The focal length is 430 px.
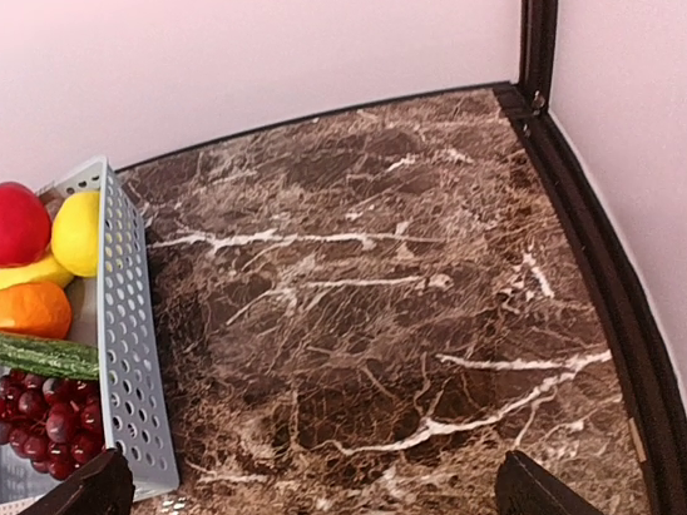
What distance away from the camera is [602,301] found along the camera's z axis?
0.264 m

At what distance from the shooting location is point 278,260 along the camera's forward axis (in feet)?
1.108

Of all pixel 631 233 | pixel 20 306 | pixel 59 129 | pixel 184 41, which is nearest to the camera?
pixel 20 306

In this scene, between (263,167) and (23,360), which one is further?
(263,167)

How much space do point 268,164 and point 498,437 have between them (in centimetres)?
31.2

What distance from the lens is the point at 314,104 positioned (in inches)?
18.17

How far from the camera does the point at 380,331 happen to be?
286 millimetres

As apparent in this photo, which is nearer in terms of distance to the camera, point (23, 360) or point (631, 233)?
point (23, 360)

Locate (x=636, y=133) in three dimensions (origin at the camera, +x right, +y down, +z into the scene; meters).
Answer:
(0.236, -0.099, 0.281)

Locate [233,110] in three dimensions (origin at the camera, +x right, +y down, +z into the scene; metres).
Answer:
(-0.123, -0.168, 0.459)

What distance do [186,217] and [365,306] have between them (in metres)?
0.202

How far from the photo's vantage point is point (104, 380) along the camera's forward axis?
0.691ft

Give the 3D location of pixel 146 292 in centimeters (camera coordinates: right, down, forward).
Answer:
(-16.1, 2.9, 32.5)

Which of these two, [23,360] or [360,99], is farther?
[360,99]

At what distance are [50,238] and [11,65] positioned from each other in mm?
243

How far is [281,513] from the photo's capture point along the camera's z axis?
0.744 ft

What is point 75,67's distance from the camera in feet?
1.247

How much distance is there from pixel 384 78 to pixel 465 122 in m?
0.110

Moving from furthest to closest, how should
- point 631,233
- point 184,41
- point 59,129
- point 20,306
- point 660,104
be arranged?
point 59,129 → point 184,41 → point 631,233 → point 20,306 → point 660,104

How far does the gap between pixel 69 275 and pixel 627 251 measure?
1.667 feet

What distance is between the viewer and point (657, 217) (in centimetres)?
27.2

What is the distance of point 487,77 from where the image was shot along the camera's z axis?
1.449ft

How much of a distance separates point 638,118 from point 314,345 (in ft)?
0.996
